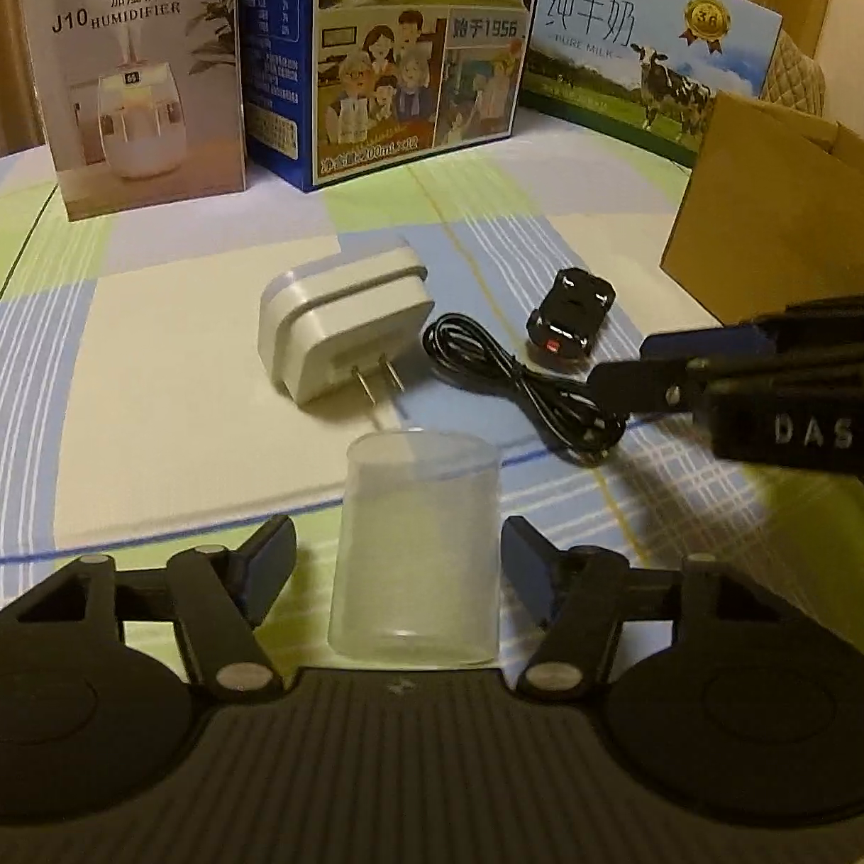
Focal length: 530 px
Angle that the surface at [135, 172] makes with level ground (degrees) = 89
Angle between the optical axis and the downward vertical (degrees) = 38
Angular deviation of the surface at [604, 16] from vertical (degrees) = 1
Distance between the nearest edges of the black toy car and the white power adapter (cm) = 5.7
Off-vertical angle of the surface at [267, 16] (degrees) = 1
